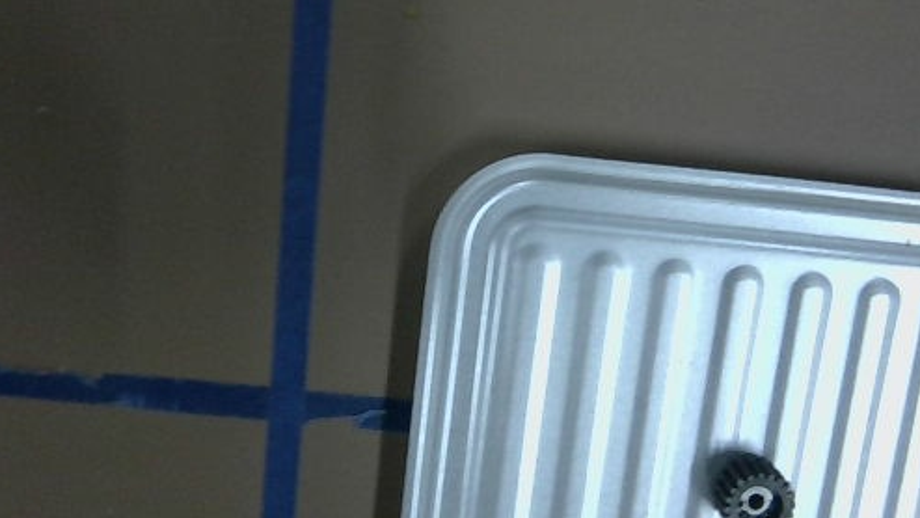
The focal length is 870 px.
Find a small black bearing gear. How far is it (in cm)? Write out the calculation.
Location: (751, 492)
Endpoints: (720, 511), (777, 473)
Span in the image = sqrt((777 - 720)^2 + (511 - 473)^2) = 69 px
Physical span ≈ 2.0 cm
Distance = focal length * physical span / span in the image = 870 * 2.0 / 69 = 25.2 cm
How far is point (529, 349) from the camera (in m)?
0.25
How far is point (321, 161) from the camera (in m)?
0.24
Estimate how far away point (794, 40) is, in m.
0.24
